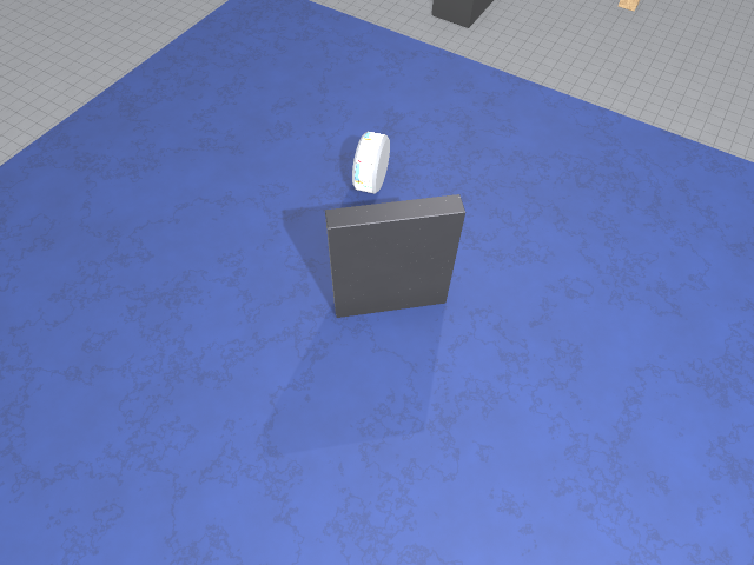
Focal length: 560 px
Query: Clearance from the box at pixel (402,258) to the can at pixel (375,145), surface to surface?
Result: 15.7 cm.
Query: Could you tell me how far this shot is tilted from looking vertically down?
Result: 33°.
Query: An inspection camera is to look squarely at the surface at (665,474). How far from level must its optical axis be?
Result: 90°.
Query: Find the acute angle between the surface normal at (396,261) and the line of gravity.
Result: 90°.
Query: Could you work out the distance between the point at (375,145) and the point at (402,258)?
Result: 21.9 cm.
